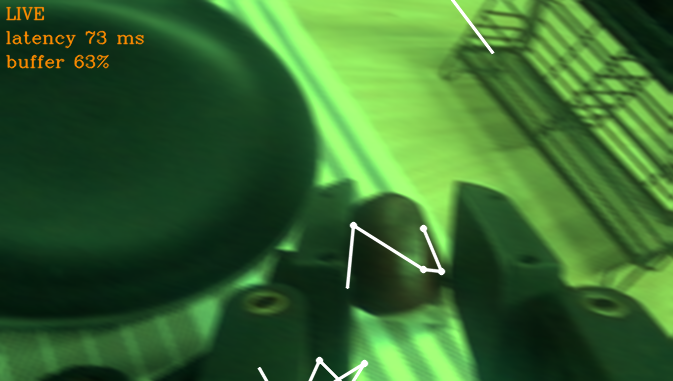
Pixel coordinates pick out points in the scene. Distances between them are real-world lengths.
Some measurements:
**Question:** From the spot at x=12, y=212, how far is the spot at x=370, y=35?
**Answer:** 28.6 centimetres.

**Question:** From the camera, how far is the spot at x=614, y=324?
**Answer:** 6.3 centimetres.

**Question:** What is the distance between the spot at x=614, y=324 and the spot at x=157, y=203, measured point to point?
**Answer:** 19.1 centimetres.

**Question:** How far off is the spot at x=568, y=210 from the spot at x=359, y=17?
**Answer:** 22.2 centimetres.

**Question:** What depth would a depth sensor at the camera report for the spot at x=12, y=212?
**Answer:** 19.1 centimetres.

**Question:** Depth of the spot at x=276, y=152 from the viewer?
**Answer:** 25.0 centimetres.

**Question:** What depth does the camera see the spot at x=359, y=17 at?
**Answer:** 40.8 centimetres.

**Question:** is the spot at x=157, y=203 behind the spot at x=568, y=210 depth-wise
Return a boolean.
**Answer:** False

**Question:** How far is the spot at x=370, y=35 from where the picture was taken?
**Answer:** 39.7 centimetres.

